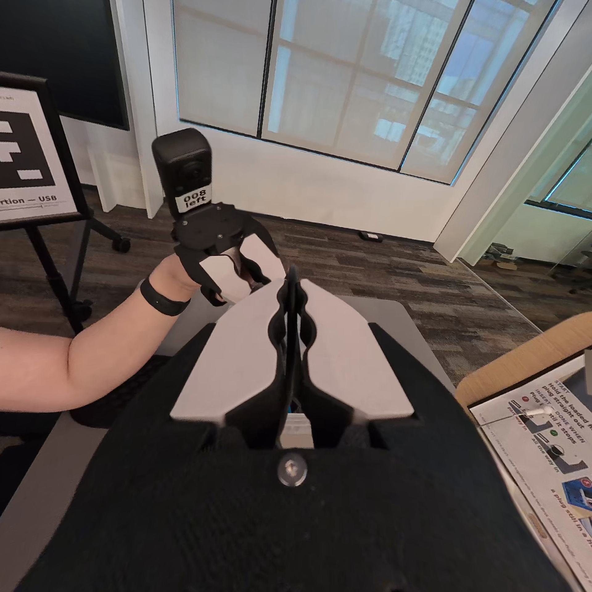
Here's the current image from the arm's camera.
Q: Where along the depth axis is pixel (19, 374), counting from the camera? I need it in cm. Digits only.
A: 30.7
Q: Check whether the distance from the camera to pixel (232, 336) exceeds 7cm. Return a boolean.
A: true
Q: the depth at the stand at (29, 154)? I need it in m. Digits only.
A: 0.558
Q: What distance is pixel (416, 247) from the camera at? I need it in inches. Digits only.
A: 128.5
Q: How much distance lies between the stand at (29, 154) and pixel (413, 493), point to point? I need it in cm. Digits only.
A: 88.0
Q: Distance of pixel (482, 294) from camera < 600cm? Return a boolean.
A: true
